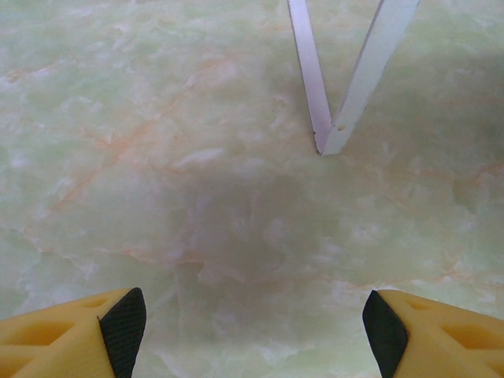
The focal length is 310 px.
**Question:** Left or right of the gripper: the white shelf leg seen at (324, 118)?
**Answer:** right

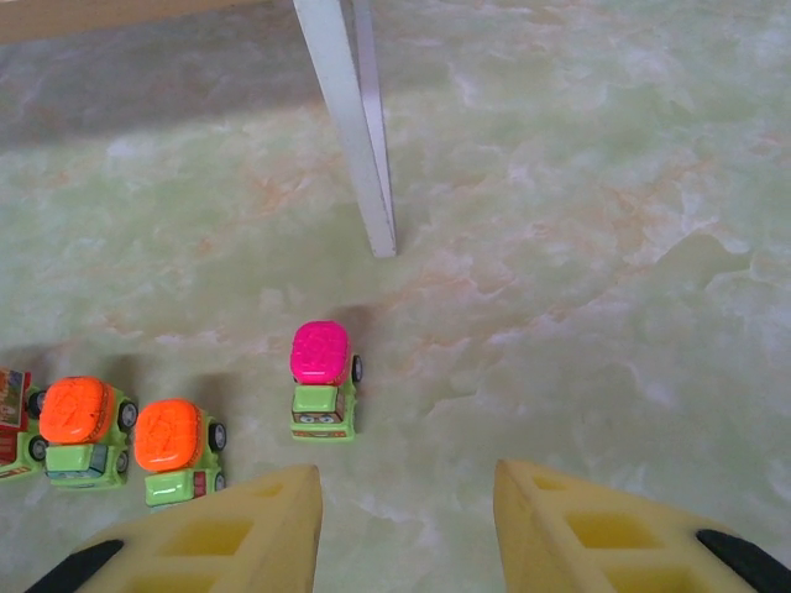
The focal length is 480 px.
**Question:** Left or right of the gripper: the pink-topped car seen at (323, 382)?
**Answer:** left

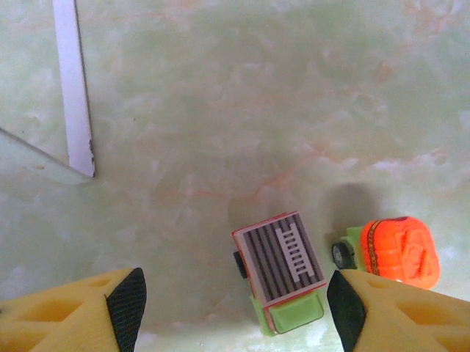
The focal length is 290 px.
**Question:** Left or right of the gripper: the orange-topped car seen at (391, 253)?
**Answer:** right

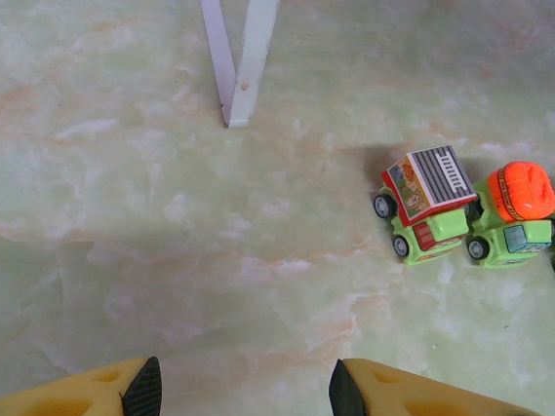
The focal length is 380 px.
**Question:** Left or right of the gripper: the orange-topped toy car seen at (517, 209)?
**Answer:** right

